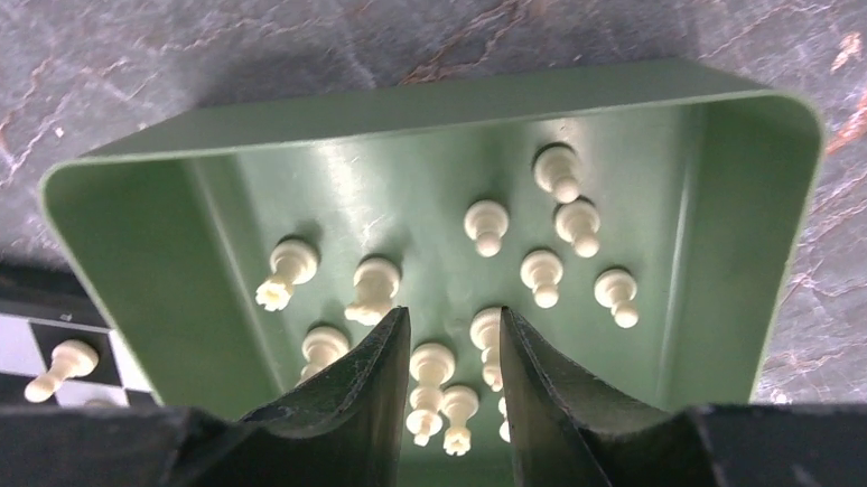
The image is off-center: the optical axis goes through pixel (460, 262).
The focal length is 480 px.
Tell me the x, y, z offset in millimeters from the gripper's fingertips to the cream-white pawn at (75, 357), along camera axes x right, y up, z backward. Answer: (-153, -21, -43)
